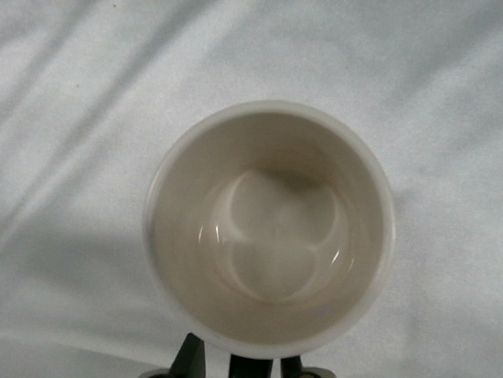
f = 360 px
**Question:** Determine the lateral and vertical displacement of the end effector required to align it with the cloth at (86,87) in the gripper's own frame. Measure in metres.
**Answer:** 0.109 metres to the left / 0.141 metres up

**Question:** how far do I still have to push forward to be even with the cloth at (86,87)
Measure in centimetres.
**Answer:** 9.2 centimetres

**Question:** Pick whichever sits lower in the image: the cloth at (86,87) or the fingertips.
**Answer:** the fingertips

